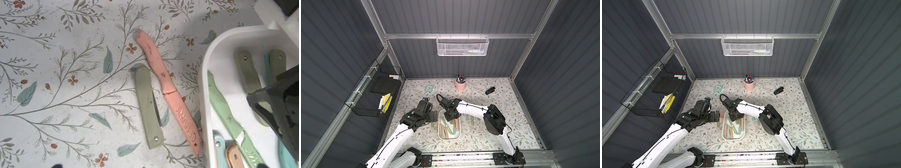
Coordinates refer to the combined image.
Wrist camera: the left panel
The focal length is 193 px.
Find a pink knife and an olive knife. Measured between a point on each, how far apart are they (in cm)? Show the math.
Pink knife: at (163, 83), depth ≈ 25.6 cm
Olive knife: at (147, 107), depth ≈ 24.7 cm
Offset across the image ≈ 3.5 cm
Depth offset = 25.6 − 24.7 = 0.9 cm
Distance = √(offset across the image² + depth offset²) = √(3.5² + 0.9²) = 3.6 cm
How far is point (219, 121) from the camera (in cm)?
25.7
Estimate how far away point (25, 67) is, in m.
0.26
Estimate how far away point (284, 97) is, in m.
0.15
